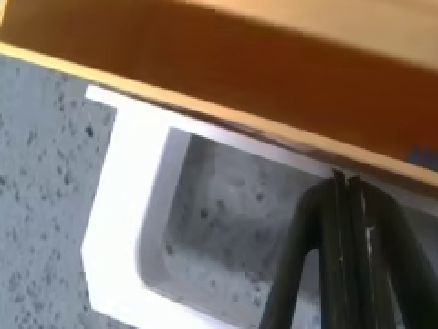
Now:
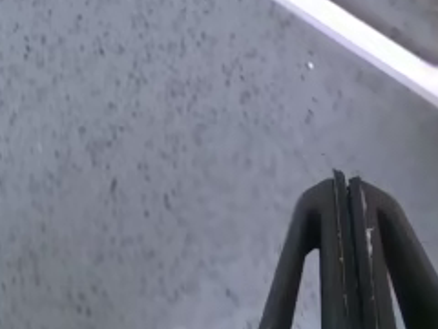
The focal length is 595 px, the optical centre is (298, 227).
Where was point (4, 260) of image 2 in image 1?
out of view
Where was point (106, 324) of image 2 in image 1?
out of view
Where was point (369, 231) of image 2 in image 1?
on the gripper
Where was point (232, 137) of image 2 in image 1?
out of view
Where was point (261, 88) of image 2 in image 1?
out of view
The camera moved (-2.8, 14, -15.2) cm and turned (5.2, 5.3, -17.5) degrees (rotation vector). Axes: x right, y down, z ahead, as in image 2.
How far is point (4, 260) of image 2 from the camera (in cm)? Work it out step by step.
Same point in image 1: out of view, so can't triangulate
Estimated depth ≈ 34.7 cm
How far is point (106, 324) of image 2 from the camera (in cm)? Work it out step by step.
Same point in image 1: out of view, so can't triangulate
Estimated depth ≈ 33.6 cm
